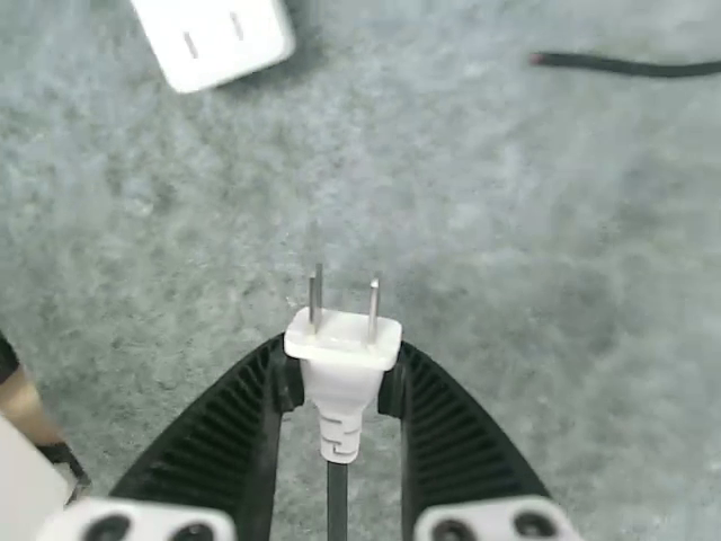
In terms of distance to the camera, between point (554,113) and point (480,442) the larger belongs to point (554,113).
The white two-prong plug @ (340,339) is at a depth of 0.125 m.
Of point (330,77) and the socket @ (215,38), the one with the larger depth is point (330,77).
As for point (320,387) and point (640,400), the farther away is point (640,400).
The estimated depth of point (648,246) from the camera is 0.181 m.
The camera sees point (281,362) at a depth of 0.121 m.
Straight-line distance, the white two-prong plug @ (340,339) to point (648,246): 0.122 m.
